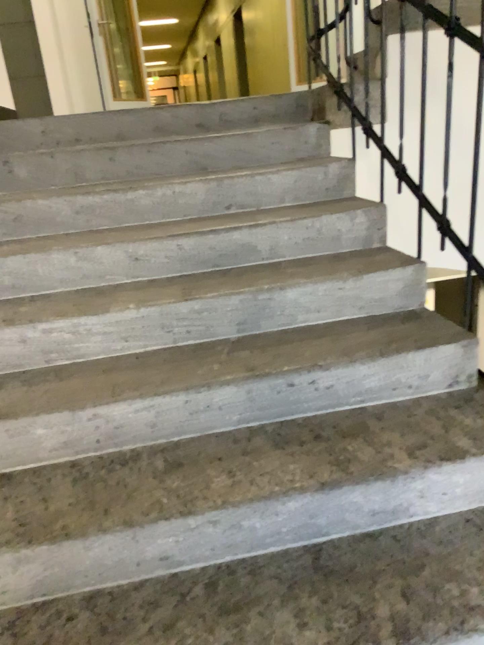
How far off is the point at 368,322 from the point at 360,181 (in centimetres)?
85

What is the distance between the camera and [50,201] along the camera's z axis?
206 cm

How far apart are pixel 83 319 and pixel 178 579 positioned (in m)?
0.78

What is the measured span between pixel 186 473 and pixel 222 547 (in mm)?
184

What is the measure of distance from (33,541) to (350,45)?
2.15 metres

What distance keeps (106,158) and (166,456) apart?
1.49 m

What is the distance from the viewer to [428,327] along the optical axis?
1.61 metres

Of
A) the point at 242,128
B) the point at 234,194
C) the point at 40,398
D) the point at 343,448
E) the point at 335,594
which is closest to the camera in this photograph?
the point at 335,594

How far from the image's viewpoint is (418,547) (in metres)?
1.19

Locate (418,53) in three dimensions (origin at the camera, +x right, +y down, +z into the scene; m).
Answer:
(0.79, -1.17, 2.36)

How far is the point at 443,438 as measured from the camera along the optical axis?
1318 mm

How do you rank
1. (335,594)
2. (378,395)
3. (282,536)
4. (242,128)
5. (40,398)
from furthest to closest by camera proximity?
(242,128) → (378,395) → (40,398) → (282,536) → (335,594)

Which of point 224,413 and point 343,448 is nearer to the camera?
point 343,448

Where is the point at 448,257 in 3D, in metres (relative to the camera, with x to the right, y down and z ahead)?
(0.92, -0.26, 2.36)

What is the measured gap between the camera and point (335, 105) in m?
2.41

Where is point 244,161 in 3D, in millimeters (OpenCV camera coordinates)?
(16, -700, 2404)

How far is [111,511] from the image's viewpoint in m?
1.17

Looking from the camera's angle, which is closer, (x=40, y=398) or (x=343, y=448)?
(x=343, y=448)

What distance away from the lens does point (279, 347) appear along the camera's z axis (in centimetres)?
156

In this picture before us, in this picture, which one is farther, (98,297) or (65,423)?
(98,297)

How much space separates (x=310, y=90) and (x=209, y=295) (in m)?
1.40

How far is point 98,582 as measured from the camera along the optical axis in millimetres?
1175

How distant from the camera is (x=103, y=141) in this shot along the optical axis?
2447 millimetres
